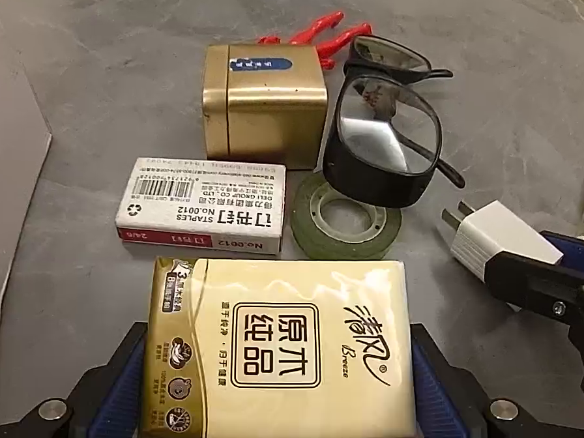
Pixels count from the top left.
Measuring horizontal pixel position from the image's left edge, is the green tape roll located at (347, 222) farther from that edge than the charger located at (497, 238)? no
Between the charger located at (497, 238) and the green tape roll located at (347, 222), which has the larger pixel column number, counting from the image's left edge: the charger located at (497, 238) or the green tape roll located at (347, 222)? the charger
